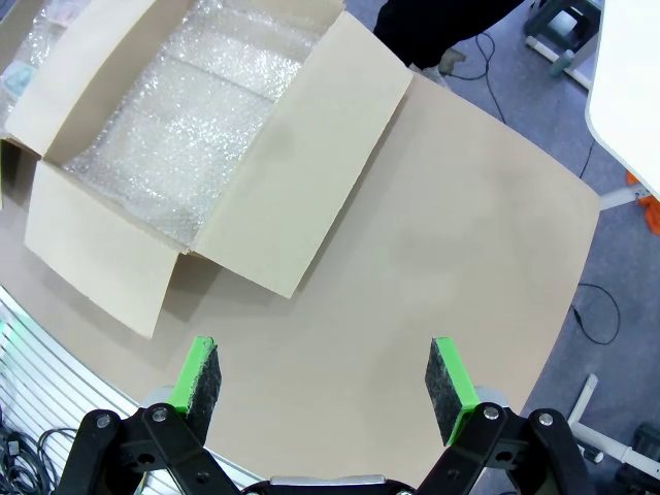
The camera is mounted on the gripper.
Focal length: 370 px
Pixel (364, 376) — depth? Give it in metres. 0.454
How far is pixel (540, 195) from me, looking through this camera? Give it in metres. 0.484
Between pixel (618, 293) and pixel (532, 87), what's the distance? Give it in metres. 1.061
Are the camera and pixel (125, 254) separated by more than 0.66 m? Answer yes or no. no
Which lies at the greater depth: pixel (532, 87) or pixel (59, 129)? pixel (532, 87)
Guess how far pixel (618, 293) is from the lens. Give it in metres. 1.383
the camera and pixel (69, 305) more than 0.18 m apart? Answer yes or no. yes
